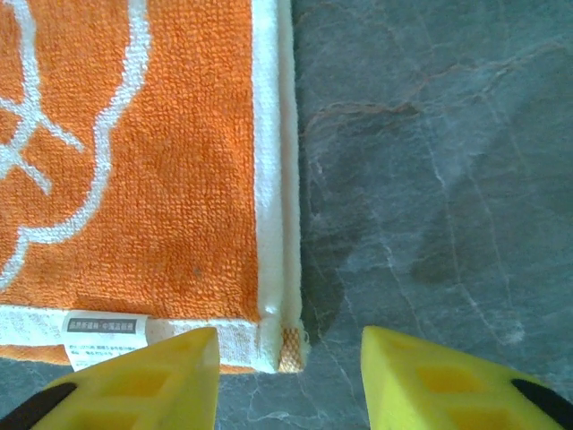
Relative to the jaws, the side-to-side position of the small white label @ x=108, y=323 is 5.7 centimeters left.
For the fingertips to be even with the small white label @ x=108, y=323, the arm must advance 1.4 centimeters.
